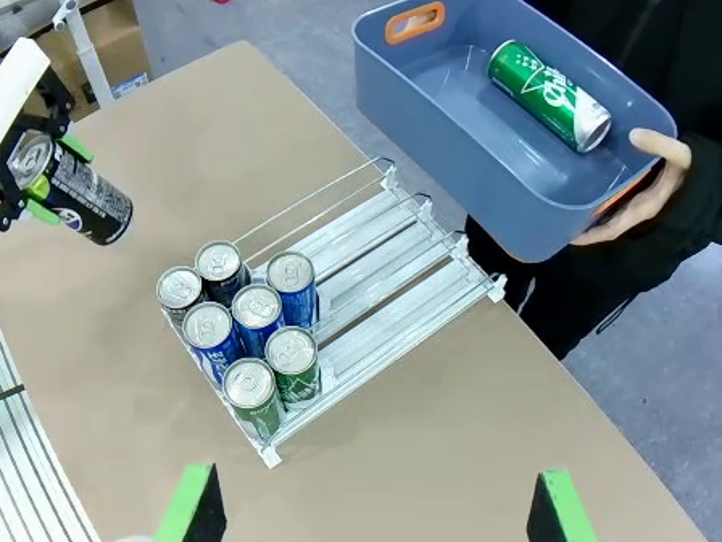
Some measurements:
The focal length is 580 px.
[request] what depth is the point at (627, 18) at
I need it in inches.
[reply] Around 22.1 inches.
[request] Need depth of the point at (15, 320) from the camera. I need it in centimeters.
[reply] Around 72.7 centimeters.
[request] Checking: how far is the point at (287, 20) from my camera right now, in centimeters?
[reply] Approximately 239.9 centimeters.
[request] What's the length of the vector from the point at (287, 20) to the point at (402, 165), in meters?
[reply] Roughly 0.942 meters.
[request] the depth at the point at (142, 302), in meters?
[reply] Looks like 0.745 meters.
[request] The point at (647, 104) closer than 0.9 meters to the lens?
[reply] Yes.
